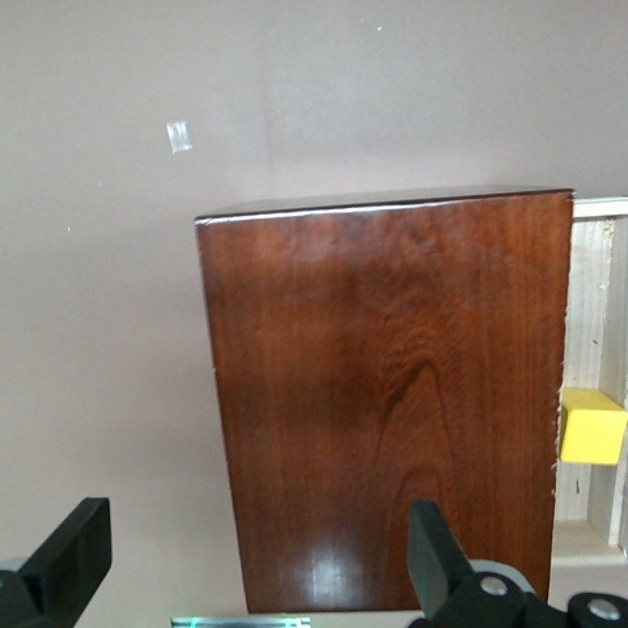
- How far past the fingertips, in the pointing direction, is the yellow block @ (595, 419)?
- 249 millimetres
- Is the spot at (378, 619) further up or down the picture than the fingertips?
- down
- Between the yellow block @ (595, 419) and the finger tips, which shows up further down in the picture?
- the finger tips
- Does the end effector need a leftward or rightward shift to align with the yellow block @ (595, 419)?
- right
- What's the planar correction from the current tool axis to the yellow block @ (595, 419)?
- 260 millimetres right, 42 millimetres down
